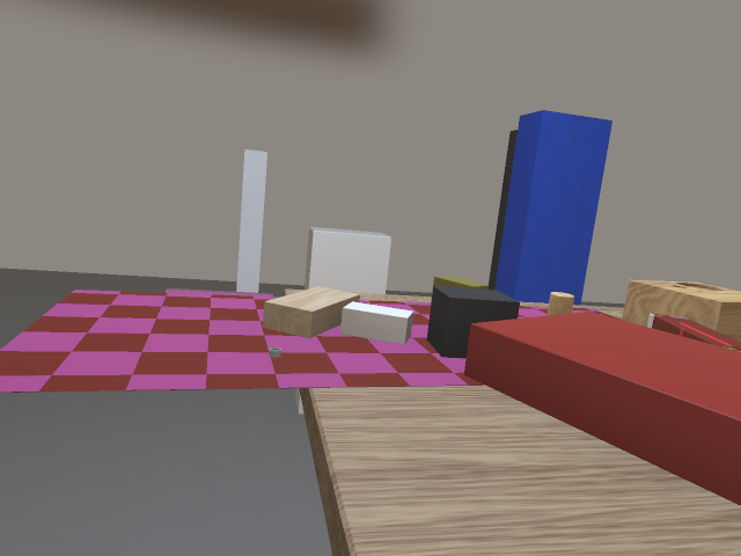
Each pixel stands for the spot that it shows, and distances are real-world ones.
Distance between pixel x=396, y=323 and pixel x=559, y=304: 25.4cm
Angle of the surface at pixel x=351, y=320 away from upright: 0 deg
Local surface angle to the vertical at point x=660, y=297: 0 deg
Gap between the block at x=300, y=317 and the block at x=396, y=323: 1.0cm
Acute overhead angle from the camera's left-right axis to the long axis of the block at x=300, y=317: 67 deg
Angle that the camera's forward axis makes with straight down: 80 deg
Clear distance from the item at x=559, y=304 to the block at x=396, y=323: 22.2cm
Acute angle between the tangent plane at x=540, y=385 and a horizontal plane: 90 deg
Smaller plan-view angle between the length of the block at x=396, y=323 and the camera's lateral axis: 15 deg
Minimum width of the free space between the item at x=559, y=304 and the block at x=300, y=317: 24.5cm
